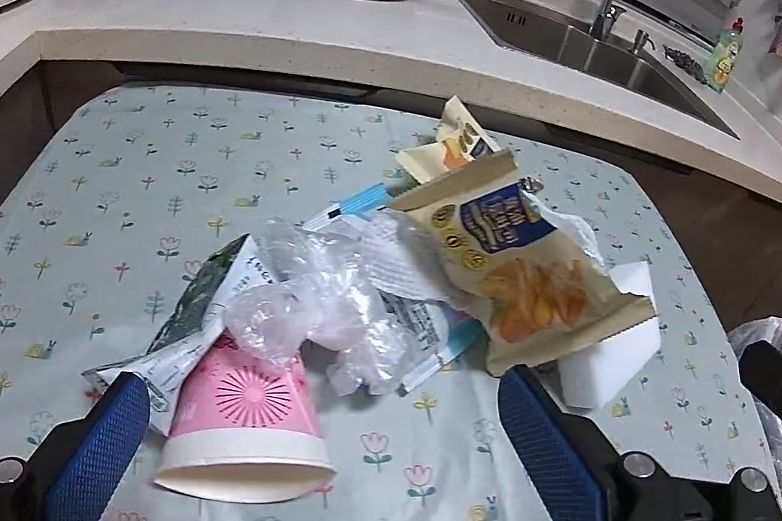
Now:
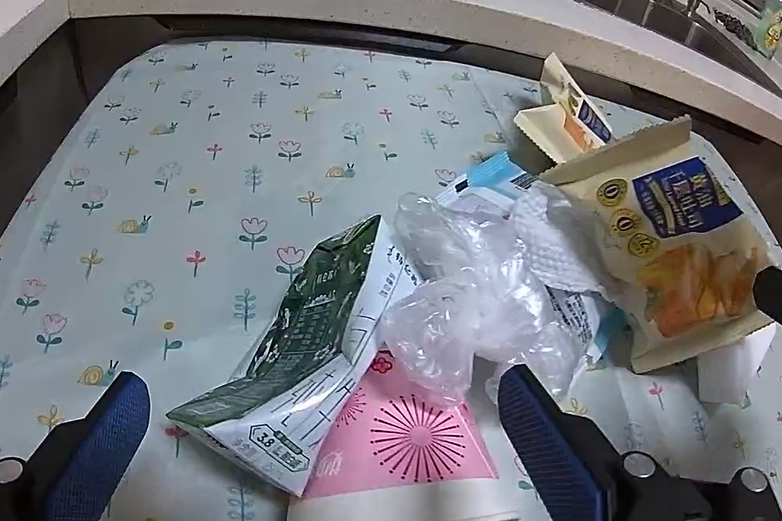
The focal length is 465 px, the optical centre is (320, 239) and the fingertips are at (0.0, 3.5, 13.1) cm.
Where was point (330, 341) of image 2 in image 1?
[198, 324]
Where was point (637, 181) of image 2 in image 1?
[464, 205]
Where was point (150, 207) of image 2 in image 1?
[92, 226]
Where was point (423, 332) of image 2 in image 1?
[252, 315]
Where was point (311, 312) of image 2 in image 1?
[194, 306]
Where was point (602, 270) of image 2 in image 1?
[448, 283]
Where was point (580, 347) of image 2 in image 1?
[419, 346]
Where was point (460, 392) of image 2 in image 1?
[285, 364]
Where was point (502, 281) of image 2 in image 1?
[336, 285]
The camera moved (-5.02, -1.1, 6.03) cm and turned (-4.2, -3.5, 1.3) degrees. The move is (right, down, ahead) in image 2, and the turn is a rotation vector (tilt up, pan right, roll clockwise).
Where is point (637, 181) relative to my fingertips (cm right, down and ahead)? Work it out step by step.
In image 1: (464, 205)
Lens distortion: too large to triangulate
Depth ≈ 16.7 cm
Right of the camera ≈ 13.8 cm
Down from the camera ≈ -2.6 cm
From the fingertips = (right, down, depth) - fingertips = (13.8, -2.6, 16.7) - (0.0, 3.5, 13.1) = (13.8, -6.1, 3.6) cm
Would closing now pinch that exact spot? no
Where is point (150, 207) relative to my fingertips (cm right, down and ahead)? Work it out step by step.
In image 1: (92, 226)
Lens distortion: too large to triangulate
Depth ≈ 27.3 cm
Right of the camera ≈ -10.5 cm
Down from the camera ≈ -2.0 cm
From the fingertips = (right, down, depth) - fingertips = (-10.5, -2.0, 27.3) - (0.0, 3.5, 13.1) = (-10.5, -5.5, 14.2) cm
Would closing now pinch that exact spot? no
